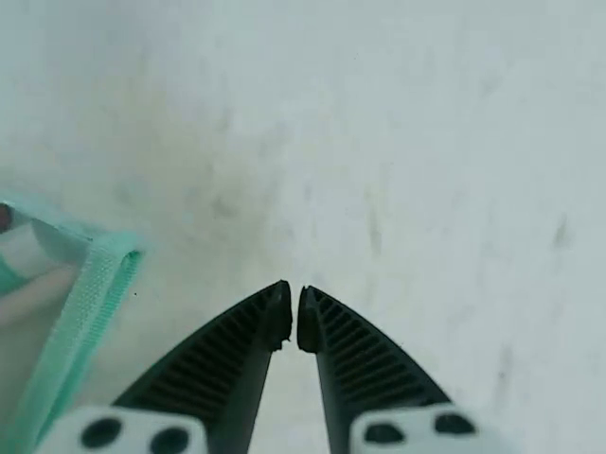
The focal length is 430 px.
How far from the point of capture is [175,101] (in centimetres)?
17.2

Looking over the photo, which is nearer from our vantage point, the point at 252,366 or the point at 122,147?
the point at 252,366

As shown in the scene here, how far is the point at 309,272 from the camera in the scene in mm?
173

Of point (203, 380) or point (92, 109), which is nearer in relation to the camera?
point (203, 380)

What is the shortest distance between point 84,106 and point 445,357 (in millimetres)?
176

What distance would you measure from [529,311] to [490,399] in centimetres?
3.9

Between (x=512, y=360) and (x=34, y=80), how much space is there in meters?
0.22

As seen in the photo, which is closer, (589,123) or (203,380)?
(203,380)

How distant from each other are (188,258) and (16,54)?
0.11m

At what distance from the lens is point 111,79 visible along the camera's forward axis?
171 mm

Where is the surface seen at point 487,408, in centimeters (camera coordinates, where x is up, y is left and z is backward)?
(-7.3, -7.1, -17.3)

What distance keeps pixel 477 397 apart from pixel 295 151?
0.12 m

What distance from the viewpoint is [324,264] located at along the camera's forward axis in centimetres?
17.3

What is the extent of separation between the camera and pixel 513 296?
17.5 centimetres

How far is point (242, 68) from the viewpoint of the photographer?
6.87 inches

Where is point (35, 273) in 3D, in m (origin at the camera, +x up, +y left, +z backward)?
(-0.018, 0.105, -0.164)

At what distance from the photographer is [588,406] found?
0.577ft

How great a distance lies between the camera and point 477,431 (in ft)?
0.25

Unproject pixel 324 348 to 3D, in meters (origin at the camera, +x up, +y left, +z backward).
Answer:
(-0.030, -0.003, -0.105)

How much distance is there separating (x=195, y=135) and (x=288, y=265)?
2.53 inches

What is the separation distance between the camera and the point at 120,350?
0.17 m
